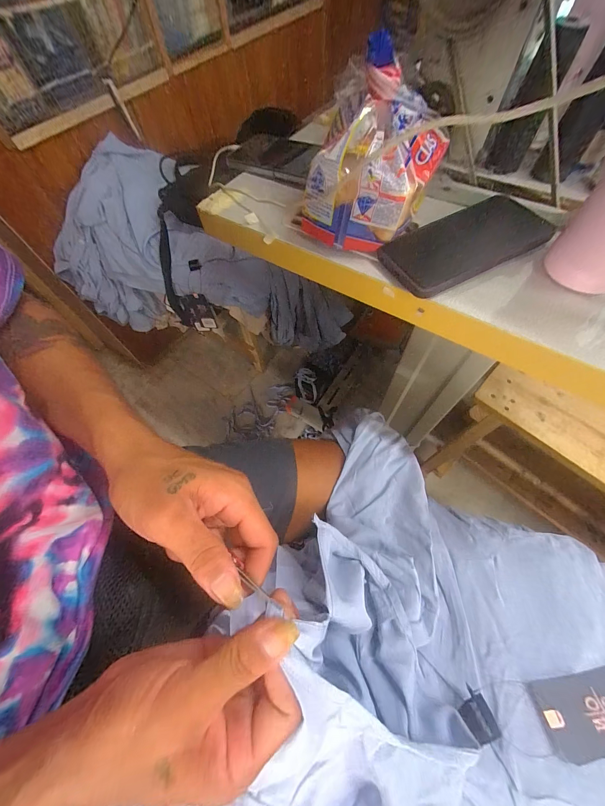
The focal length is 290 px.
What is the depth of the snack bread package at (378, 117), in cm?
27.6
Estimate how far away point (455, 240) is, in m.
0.290
